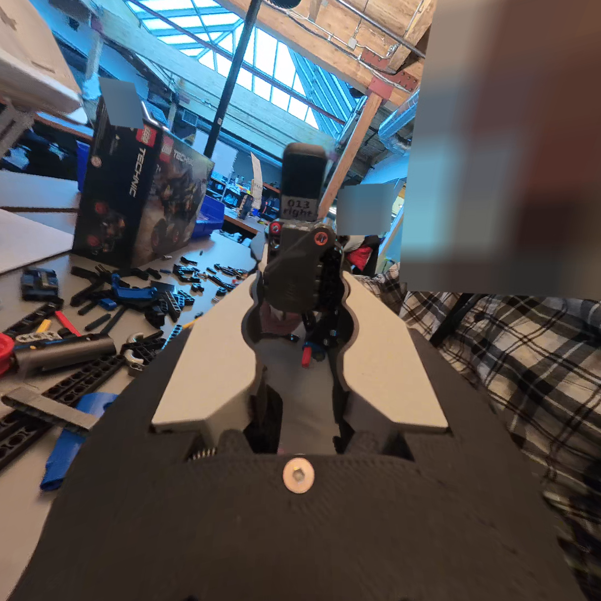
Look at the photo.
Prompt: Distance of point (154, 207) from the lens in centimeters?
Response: 35.4 centimeters.

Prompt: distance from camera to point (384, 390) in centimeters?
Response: 7.0 centimeters.

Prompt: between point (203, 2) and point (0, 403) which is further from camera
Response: Point (203, 2).

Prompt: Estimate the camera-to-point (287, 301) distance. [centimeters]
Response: 13.3 centimeters.

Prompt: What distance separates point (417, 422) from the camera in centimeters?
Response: 6.2 centimeters.

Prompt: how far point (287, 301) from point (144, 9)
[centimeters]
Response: 788.3 centimeters.

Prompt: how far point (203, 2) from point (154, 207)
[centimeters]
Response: 676.1 centimeters.

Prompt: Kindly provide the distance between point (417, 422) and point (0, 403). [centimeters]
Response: 22.4 centimeters.

